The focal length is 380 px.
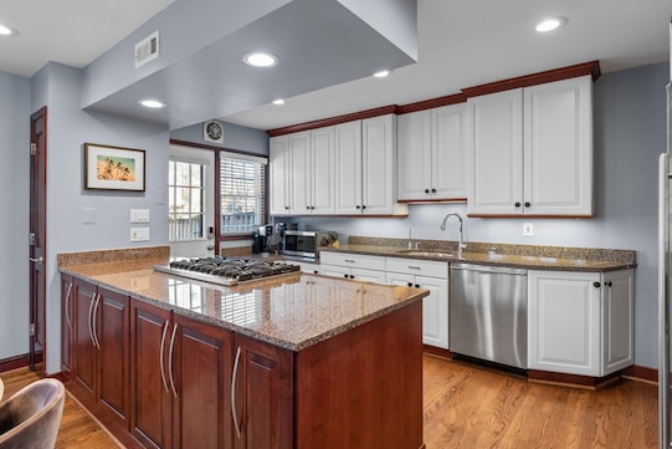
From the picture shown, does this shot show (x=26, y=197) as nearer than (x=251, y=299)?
No

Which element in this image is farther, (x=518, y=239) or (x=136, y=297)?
(x=518, y=239)

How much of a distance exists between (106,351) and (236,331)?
128 centimetres

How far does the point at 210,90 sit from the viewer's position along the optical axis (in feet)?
7.65

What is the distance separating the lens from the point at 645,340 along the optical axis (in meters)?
3.02

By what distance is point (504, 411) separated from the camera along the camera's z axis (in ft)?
8.37

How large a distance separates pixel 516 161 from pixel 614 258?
1053mm

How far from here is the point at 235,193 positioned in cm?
459

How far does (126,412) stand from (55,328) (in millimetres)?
1215

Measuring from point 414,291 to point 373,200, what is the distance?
224 cm

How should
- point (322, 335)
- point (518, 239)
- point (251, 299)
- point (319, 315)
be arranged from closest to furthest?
point (322, 335), point (319, 315), point (251, 299), point (518, 239)

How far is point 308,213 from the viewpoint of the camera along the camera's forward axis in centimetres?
461

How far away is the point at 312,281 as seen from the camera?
2.16 meters

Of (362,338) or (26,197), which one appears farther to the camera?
(26,197)

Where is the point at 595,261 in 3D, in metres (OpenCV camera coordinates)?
(2.03, 0.29, 3.10)

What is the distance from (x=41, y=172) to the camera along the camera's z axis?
2.70 metres

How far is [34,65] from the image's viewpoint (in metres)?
2.65

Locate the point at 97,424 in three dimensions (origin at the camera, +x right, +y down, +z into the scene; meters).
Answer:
(-1.44, 1.20, 2.22)

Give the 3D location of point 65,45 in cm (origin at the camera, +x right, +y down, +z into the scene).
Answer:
(-179, -118, 234)

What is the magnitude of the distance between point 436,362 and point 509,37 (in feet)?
8.40

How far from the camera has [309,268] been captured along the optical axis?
170 inches

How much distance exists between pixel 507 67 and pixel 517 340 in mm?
2086

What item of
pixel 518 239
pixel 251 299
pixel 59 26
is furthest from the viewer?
pixel 518 239
